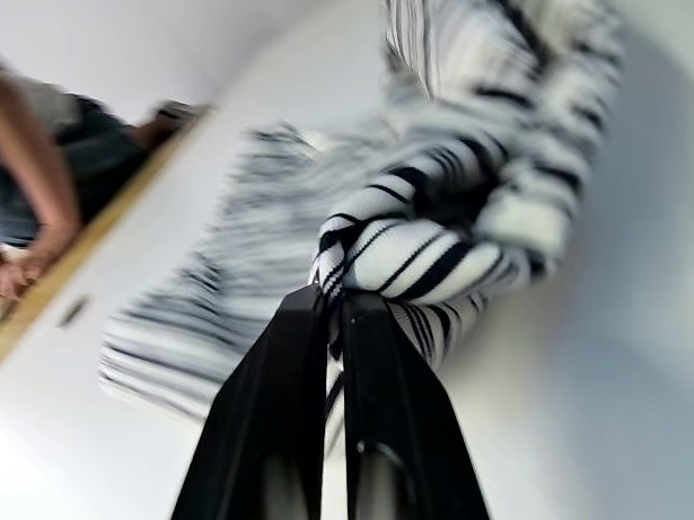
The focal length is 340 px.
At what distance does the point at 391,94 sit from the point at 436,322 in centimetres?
14.6

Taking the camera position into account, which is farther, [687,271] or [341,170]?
[341,170]

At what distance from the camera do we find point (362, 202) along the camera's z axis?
100 mm

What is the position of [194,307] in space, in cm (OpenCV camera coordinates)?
(-9.3, 2.9, 20.6)

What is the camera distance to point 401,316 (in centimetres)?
9.0

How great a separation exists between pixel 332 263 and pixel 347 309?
0.016 m

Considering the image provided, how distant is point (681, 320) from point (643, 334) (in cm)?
1.1

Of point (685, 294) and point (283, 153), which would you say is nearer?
point (685, 294)

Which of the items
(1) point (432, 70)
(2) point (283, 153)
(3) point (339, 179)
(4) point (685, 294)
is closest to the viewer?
(4) point (685, 294)

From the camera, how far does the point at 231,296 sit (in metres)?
0.206

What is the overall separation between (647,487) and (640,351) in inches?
1.51

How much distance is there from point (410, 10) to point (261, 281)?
0.165 metres

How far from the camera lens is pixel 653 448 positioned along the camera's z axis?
0.089 m

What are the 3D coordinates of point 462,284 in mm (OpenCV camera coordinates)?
(30, 7, 89)

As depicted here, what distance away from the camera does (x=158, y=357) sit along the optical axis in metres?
0.187

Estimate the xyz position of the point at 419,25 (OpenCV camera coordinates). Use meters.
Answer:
(0.036, -0.116, 0.176)

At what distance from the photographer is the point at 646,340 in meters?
0.105

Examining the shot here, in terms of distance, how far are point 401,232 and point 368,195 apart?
2.1 cm

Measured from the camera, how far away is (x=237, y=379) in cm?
6.1

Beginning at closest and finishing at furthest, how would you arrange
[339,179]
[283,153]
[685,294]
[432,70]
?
[685,294] < [432,70] < [339,179] < [283,153]

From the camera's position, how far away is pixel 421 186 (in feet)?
0.358

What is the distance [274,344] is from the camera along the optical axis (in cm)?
6.6
